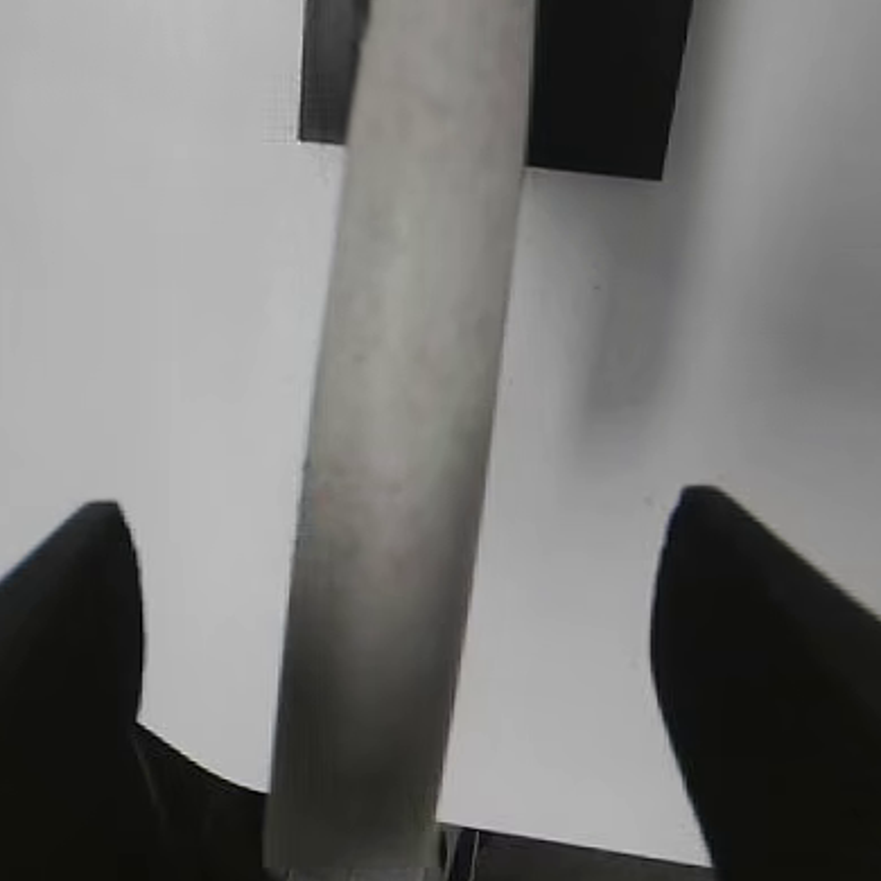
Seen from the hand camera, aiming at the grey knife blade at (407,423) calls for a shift up.
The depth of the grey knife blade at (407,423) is 11 centimeters.
